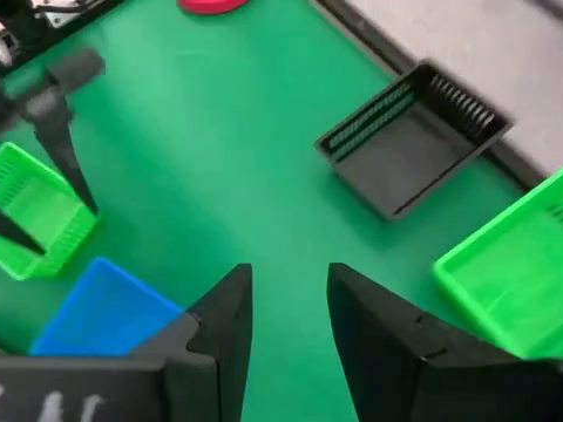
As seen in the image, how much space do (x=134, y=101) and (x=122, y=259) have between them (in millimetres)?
225

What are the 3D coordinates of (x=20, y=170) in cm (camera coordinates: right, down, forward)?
(-33.5, -5.2, 45.7)

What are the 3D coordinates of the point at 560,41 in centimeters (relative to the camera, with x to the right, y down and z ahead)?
(102.0, -62.3, 146.1)

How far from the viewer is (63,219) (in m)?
0.451

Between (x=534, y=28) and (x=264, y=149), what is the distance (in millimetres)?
1551

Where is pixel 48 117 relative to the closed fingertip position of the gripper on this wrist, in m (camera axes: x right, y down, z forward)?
(-0.156, -0.080, 0.128)

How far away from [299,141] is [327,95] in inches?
2.82

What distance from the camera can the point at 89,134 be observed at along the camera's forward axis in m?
0.499

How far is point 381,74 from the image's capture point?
474 millimetres

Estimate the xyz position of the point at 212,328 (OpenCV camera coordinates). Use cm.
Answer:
(-1.2, 2.0, 6.5)

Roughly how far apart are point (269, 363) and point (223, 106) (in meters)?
0.316

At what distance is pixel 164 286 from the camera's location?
1.346ft

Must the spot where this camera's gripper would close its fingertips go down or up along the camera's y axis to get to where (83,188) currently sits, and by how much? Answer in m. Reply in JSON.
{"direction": "up", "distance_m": 0.035}

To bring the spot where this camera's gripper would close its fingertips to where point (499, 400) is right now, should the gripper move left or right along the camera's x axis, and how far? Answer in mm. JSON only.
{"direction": "right", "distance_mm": 22}

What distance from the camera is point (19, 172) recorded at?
1.501 ft

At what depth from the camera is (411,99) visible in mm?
436

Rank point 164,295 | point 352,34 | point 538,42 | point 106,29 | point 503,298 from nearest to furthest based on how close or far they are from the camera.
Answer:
point 503,298
point 164,295
point 352,34
point 106,29
point 538,42

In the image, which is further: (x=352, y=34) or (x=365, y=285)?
(x=352, y=34)

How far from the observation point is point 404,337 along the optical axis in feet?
0.215

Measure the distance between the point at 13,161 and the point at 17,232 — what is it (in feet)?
0.842

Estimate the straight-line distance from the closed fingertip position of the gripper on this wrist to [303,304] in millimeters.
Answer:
289

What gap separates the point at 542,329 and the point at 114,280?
41.1 centimetres

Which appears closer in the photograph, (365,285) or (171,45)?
(365,285)

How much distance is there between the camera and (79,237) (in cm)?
42.0

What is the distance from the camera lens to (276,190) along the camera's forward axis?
17.17 inches

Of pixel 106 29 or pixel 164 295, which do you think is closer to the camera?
pixel 164 295

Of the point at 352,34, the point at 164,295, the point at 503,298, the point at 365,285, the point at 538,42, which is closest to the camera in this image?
the point at 365,285
